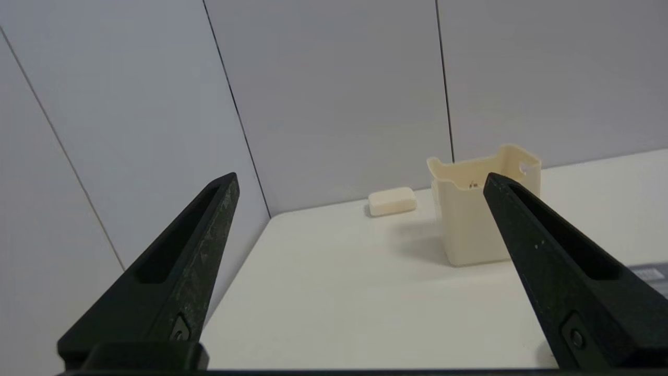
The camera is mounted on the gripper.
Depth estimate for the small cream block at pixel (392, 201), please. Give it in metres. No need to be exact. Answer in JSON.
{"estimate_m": 0.62}

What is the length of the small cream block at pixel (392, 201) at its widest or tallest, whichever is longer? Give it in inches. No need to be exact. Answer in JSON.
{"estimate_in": 3}

